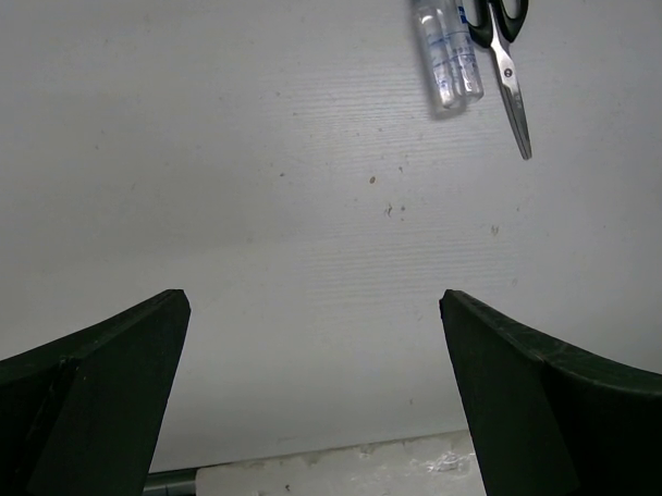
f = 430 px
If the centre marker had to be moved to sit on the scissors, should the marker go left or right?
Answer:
right
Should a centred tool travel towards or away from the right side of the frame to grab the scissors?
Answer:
towards
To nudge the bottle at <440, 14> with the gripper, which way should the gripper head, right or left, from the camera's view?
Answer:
right
